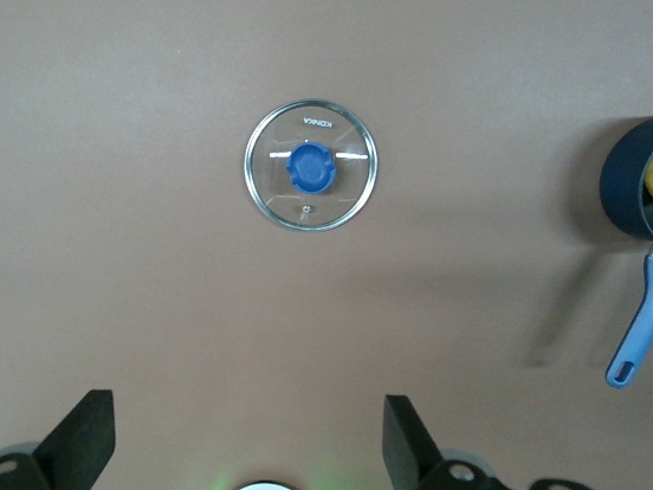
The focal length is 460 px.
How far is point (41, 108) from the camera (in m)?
0.611
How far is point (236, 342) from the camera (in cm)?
66.8
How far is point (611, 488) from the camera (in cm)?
68.3
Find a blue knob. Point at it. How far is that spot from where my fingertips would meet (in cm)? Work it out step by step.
Where the fingertips would meet: at (249, 421), depth ~ 16.4 cm
Blue knob: at (310, 165), depth ~ 55.2 cm
Ahead = object depth - fingertip depth = 55.2 - 16.4 = 38.8 cm
Right of the fingertips ~ 4.9 cm
Down from the fingertips ~ -16.1 cm
Total distance = sqrt(ahead**2 + right**2 + down**2) = sqrt(38.8**2 + 4.9**2 + (-16.1)**2) = 42.3 cm
